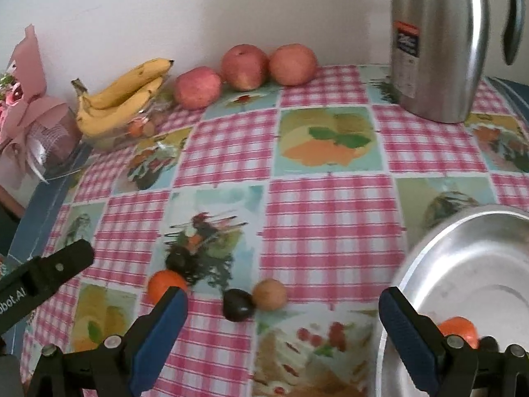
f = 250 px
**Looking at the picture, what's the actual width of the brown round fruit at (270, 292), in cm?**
About 2.5 centimeters

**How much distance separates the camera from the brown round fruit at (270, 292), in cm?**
About 17.6 centimeters

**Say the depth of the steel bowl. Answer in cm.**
About 15.8 centimeters

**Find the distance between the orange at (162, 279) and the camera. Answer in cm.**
About 19.0 centimeters

